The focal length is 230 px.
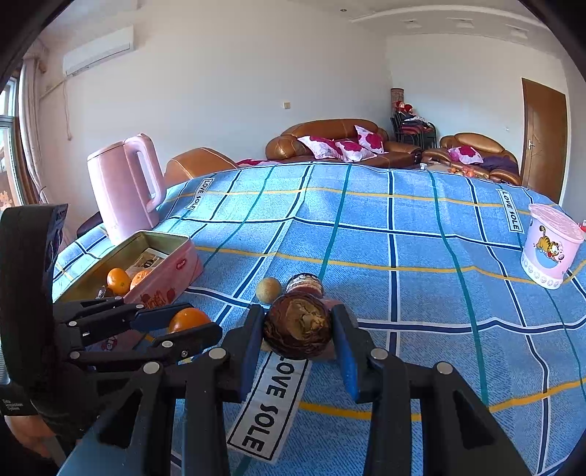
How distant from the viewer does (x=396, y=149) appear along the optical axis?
2.764 meters

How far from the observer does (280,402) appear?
131 millimetres

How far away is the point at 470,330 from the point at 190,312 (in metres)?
0.231

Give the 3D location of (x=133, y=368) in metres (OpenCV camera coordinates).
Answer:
(-0.084, 0.060, 0.082)

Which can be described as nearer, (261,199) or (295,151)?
(261,199)

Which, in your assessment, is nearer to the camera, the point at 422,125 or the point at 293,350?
the point at 293,350

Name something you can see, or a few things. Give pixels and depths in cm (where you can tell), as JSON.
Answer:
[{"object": "pink kettle", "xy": [126, 187], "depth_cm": 35.4}, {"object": "cartoon-printed pink cup", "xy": [551, 246]}]

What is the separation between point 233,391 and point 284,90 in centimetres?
298.8

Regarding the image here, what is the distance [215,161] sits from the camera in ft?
3.772

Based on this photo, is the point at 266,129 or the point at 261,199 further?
the point at 266,129

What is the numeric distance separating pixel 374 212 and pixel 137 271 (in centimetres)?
37.9

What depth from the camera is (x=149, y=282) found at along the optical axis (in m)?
0.196

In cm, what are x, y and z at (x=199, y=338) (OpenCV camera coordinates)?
(-6.5, 5.8, 13.4)

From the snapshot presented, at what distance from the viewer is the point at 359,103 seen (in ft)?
9.614

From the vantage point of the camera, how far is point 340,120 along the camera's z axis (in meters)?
2.660

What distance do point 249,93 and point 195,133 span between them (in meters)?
0.768

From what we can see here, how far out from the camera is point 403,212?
1.023ft

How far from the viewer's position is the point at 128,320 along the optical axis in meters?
0.129
